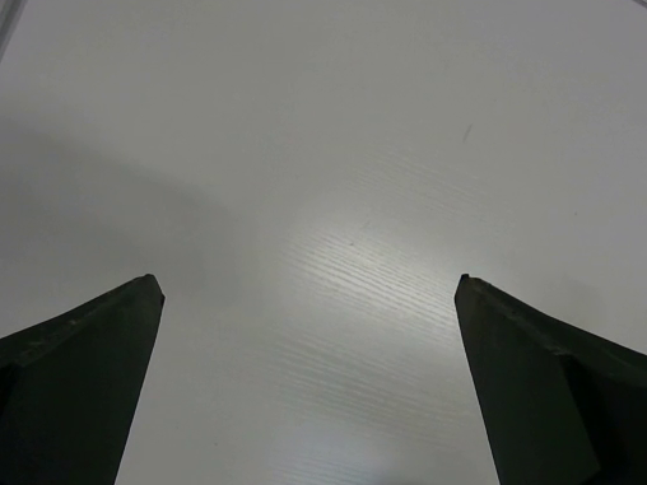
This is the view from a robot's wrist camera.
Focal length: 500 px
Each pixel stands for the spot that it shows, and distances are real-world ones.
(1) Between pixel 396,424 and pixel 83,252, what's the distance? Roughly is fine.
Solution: 27 centimeters
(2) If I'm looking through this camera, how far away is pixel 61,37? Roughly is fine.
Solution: 34 centimeters
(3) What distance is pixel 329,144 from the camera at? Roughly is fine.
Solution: 38 centimeters
